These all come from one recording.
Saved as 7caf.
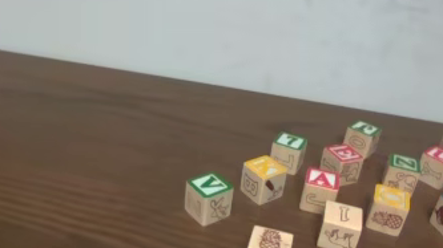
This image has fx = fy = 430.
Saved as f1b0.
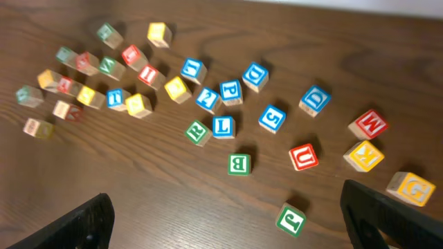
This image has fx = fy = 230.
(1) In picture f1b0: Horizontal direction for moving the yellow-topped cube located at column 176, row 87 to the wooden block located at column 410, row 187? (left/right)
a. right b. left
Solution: a
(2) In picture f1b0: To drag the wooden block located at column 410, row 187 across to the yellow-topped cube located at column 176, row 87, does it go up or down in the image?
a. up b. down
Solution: a
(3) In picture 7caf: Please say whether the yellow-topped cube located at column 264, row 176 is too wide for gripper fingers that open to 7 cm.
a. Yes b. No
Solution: b
